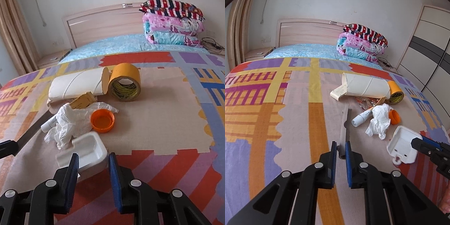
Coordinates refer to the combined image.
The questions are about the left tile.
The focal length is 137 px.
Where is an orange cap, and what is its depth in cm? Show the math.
Pixel: (102, 121)
Opposite edges: (101, 108), (103, 133)
Size in pixels = √((103 − 101)² + (133 − 108)²) = 25 px
True size ≈ 3.2 cm
Distance = focal length × true size ÷ size in pixels = 137 × 3.2 ÷ 25 = 17.5 cm
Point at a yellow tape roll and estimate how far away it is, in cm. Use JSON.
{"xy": [125, 82], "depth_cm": 23.2}
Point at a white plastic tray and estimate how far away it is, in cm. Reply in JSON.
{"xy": [89, 150], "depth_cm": 14.7}
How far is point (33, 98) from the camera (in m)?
0.29
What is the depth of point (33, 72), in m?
0.43
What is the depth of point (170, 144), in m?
0.14
